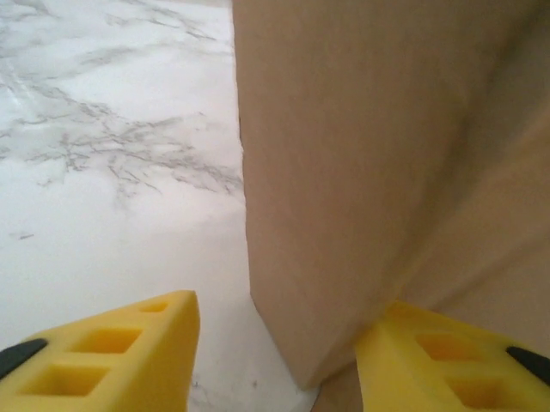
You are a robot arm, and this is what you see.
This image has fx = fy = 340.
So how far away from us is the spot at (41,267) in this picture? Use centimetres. 16.9
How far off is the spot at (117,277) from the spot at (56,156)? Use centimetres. 10.1
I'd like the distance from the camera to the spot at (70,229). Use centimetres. 18.3
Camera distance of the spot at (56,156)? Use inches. 8.4
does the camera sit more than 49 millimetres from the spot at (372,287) Yes
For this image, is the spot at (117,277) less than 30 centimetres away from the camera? Yes
